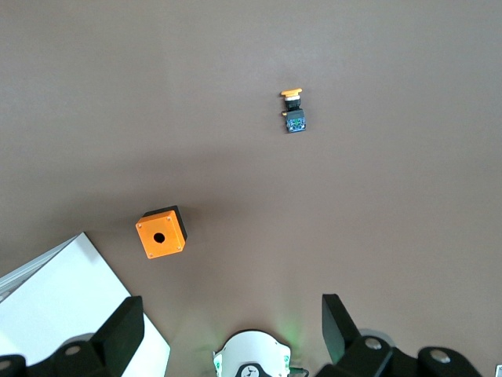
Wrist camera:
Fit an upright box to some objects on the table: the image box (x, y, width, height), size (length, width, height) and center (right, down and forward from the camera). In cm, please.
orange box: [136, 206, 51, 52], [8.5, 8.1, 6.0], [-17.4, 8.2, 61.7] cm

